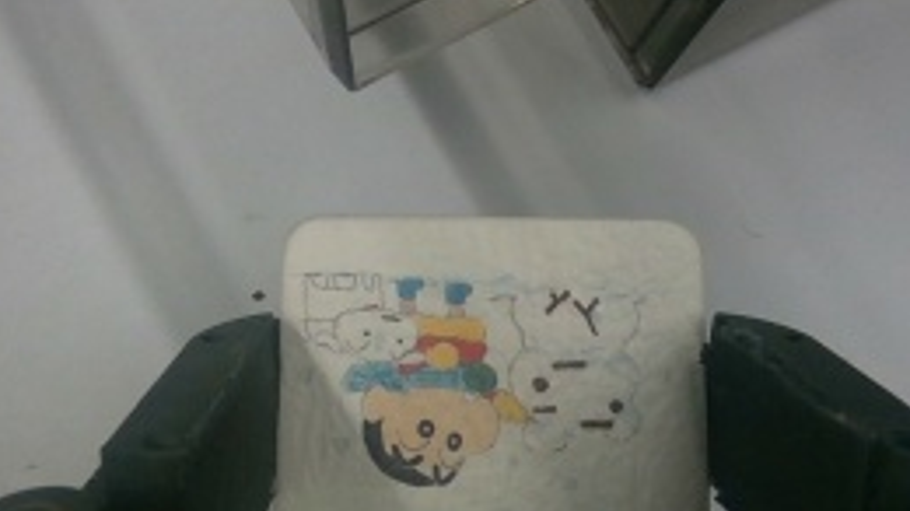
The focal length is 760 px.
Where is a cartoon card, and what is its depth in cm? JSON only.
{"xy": [491, 498], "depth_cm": 8.7}
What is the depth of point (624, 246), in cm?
9.1
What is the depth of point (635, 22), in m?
0.160
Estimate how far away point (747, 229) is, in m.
0.168
